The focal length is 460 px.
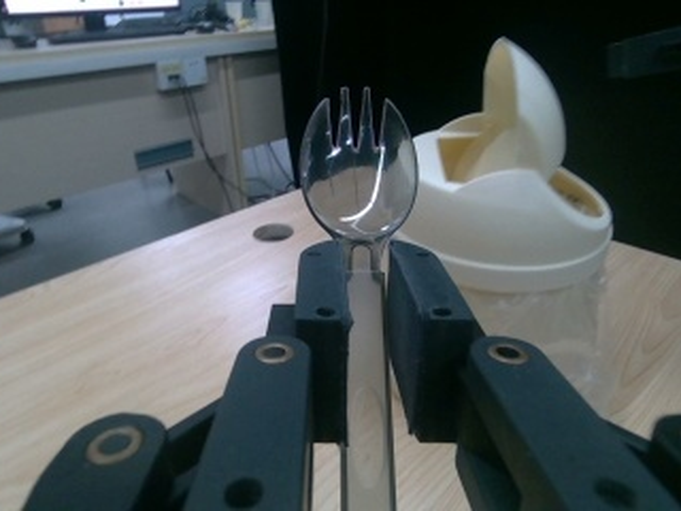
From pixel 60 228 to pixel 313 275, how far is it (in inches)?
81.10

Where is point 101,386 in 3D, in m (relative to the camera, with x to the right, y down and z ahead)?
(-0.183, 0.100, 0.342)

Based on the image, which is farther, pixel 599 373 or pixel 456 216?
pixel 599 373

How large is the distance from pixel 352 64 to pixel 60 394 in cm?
130.5

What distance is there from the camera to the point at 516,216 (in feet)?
0.780

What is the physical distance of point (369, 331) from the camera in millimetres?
95

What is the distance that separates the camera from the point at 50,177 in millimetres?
1301

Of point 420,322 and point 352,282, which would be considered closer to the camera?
point 420,322

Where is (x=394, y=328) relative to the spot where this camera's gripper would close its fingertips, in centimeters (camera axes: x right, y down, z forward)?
(0.7, 0.7, -2.0)

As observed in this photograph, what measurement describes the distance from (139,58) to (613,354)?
142.0 centimetres

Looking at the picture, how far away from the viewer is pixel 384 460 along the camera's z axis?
81 mm

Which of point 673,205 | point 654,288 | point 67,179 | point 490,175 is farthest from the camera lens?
point 67,179

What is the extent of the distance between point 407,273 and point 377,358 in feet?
0.058

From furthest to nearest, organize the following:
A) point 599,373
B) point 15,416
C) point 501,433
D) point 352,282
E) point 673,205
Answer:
point 673,205 → point 599,373 → point 15,416 → point 352,282 → point 501,433

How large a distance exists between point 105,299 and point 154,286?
0.047 meters

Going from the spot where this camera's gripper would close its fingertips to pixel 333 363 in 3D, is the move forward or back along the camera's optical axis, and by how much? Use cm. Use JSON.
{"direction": "back", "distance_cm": 3.4}

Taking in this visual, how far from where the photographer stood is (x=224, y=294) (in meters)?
0.448

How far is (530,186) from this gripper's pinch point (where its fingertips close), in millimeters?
159

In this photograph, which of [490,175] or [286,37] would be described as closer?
[490,175]

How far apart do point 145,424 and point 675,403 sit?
0.388m

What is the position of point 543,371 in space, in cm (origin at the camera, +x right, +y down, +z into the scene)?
(2.9, 1.7, 6.8)

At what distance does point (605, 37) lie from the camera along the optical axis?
2.824ft

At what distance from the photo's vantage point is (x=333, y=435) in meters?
0.082

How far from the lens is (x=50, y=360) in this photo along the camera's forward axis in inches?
14.33

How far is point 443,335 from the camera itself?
77 millimetres

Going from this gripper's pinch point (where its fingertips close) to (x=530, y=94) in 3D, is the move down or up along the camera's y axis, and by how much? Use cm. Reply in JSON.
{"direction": "up", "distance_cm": 8.9}

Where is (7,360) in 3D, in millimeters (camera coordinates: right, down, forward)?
(-274, 87, 363)
